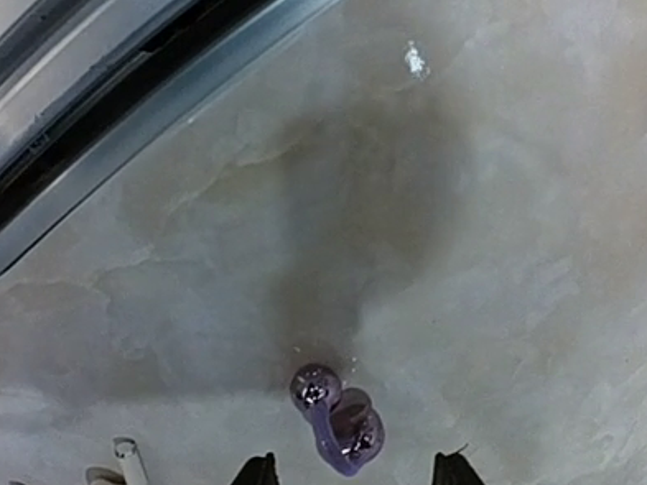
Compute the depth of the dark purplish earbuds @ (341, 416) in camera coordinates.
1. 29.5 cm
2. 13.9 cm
2
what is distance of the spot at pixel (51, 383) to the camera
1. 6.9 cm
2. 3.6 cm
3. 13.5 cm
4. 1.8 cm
3
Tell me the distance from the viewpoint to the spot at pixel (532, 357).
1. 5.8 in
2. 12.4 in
1
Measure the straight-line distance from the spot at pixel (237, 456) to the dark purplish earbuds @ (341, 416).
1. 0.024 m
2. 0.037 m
2
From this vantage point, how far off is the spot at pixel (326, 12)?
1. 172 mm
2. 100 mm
2
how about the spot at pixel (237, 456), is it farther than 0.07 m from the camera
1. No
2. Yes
2
